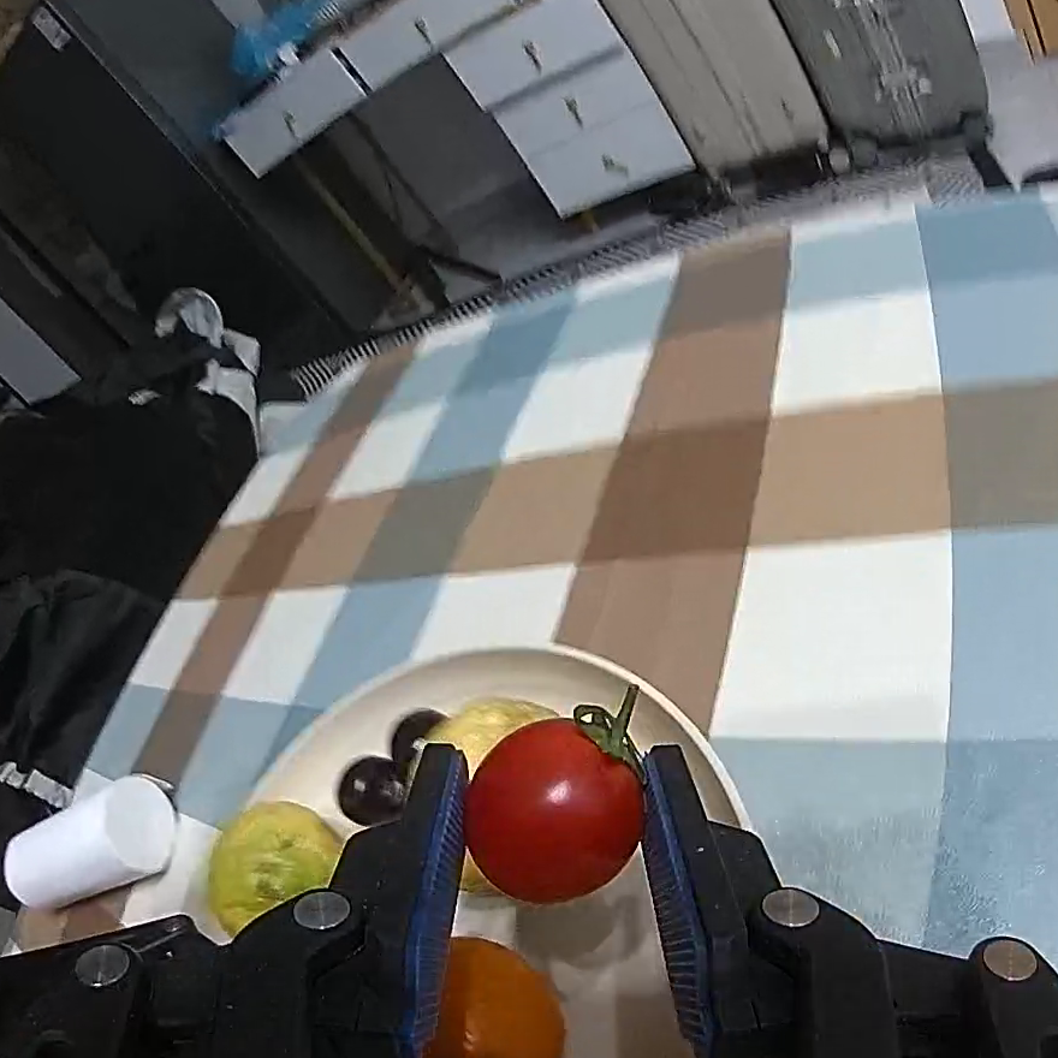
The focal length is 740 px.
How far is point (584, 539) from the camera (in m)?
0.275
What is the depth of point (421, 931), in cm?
7.7
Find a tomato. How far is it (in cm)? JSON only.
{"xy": [552, 809], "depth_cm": 10.6}
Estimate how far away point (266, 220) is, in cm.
170.7
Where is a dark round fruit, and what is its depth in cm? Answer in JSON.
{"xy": [372, 792], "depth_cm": 21.8}
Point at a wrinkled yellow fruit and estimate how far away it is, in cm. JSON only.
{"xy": [272, 853], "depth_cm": 19.4}
